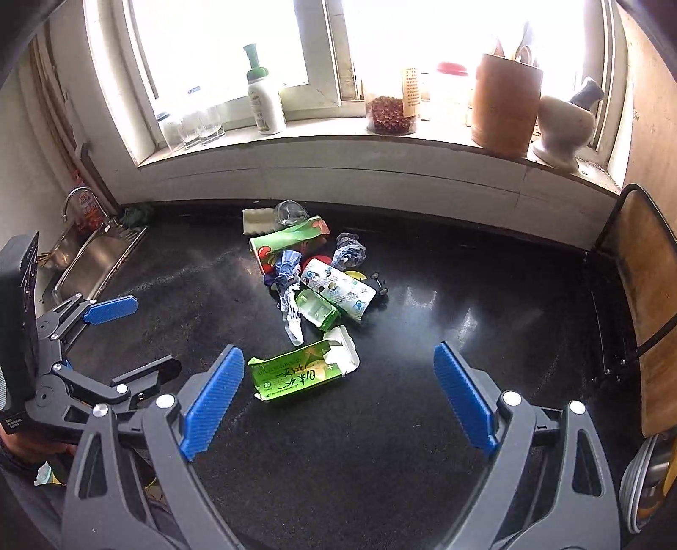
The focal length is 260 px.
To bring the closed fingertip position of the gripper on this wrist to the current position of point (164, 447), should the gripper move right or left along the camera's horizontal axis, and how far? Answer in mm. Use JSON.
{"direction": "left", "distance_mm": 50}

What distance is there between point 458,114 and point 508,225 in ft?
0.665

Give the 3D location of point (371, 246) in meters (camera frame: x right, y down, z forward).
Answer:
(0.053, -0.052, 0.438)

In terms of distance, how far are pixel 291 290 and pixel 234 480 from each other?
0.274 m

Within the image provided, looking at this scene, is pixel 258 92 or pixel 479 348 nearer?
pixel 479 348

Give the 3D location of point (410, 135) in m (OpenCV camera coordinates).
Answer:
(0.100, -0.203, 0.322)

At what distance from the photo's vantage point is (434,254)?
1.346ft

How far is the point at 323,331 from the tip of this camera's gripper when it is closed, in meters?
0.226

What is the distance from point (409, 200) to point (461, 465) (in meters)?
0.392

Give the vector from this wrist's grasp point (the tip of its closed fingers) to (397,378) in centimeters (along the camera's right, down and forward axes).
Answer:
(6.9, 8.8, 16.8)

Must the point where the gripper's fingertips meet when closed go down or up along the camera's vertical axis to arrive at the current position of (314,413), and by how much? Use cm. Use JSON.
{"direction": "down", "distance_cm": 12.7}

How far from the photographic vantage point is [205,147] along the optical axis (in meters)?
0.440

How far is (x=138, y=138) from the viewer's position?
1.638 feet

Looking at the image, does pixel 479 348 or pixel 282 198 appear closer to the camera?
pixel 479 348

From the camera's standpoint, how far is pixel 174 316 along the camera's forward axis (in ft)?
1.302

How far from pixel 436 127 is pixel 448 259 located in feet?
0.709

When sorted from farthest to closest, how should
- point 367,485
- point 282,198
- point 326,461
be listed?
1. point 282,198
2. point 326,461
3. point 367,485

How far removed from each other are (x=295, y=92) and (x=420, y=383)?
50.5cm

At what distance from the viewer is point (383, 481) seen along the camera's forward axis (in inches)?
8.66

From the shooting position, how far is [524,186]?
0.301 metres

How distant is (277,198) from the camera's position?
49.6 cm

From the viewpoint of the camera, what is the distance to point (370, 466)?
0.768 ft

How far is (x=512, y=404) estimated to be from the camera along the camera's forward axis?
0.066 metres

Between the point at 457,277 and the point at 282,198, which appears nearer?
the point at 457,277

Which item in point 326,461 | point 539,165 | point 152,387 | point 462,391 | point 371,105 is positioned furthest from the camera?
point 371,105

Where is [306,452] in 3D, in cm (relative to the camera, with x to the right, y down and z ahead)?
(-4.0, 20.5, 25.1)

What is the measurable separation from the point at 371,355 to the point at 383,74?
1.372ft
